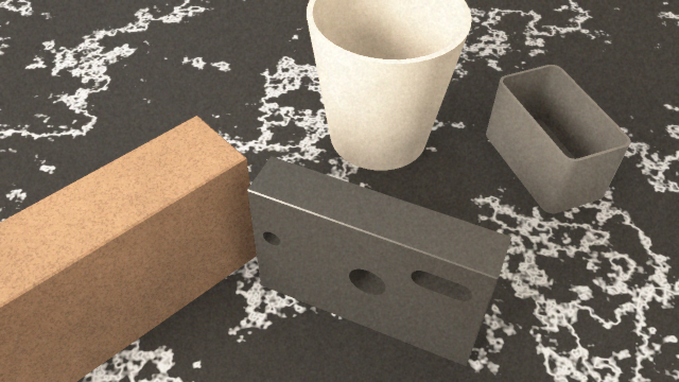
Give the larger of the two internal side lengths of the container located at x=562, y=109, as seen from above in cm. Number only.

6.8

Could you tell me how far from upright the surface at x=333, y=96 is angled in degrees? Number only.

9

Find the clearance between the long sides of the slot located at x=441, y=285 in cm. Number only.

1.1

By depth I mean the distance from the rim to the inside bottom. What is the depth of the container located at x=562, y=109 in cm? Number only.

4.0

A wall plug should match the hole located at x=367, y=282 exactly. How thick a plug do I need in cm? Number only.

1.7

